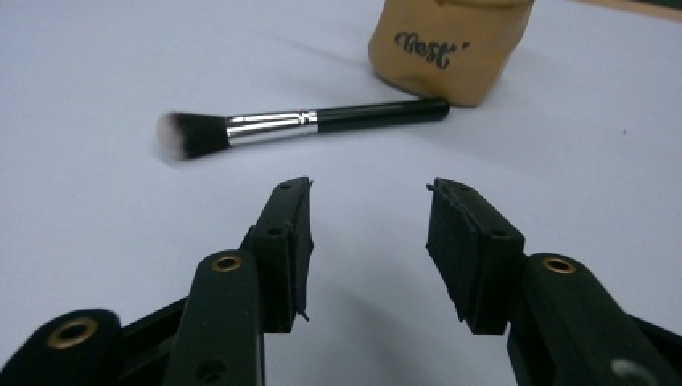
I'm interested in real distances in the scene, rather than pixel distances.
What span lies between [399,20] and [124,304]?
0.181 m

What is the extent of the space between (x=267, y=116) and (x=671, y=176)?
0.205m

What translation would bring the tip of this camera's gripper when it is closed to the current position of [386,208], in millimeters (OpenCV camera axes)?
(12, 1, 47)

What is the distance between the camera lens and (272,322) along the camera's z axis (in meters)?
0.076

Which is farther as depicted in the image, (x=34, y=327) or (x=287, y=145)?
(x=287, y=145)

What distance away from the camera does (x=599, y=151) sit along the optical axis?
184 millimetres

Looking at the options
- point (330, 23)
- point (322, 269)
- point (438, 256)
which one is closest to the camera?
point (438, 256)

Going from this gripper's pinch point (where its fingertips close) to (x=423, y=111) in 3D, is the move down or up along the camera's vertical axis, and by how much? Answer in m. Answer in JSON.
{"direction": "up", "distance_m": 0.050}

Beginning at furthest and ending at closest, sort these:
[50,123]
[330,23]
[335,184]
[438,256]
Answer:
[330,23] > [50,123] > [335,184] > [438,256]

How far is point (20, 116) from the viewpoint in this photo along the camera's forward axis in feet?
0.641

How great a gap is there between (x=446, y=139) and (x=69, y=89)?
0.227m

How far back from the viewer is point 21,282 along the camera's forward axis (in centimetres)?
13.5

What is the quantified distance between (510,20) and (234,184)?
6.03 inches

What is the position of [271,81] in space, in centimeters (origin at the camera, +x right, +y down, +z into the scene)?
(-4.4, -7.1, 22.1)

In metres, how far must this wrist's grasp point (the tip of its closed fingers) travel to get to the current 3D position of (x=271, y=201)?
0.036

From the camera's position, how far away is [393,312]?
5.08 inches

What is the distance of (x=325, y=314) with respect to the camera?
12.8 cm

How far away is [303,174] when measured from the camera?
0.561 ft

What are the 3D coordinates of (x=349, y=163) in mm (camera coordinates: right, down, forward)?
(5, -15, 177)

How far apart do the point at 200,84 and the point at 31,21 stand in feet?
0.544

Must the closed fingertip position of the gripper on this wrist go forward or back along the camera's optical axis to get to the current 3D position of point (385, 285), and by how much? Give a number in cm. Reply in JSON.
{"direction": "forward", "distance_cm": 2.3}

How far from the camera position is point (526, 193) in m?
0.165

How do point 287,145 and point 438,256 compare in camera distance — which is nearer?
point 438,256

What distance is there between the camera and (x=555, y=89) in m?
0.220

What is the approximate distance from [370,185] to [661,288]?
122 mm

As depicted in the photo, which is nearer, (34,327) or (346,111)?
(34,327)

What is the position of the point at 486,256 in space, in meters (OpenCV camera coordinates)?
(0.030, 0.013, 0.072)
